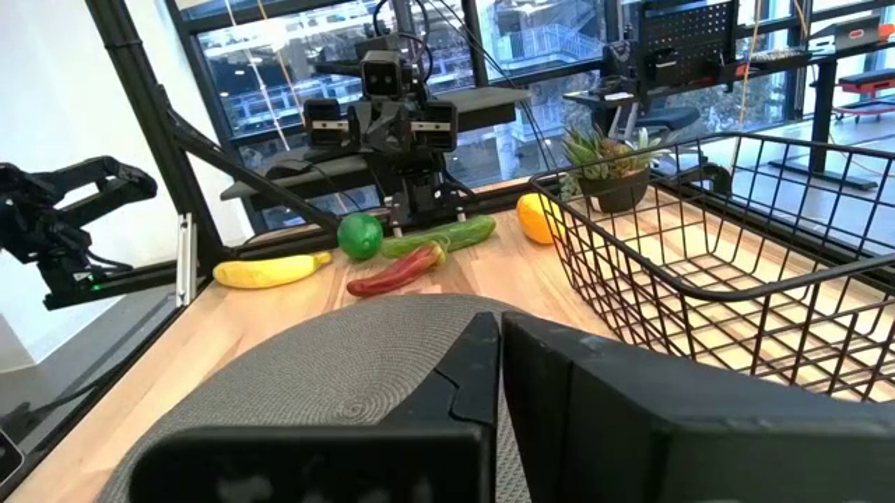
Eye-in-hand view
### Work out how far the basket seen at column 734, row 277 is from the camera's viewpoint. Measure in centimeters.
43.8 centimeters.

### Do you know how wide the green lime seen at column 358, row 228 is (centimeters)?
6.6 centimeters.

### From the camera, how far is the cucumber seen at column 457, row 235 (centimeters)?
63.0 centimeters.

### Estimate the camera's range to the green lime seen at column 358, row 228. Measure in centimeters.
65.7 centimeters.

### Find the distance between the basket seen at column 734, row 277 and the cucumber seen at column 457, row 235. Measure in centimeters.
33.4 centimeters.

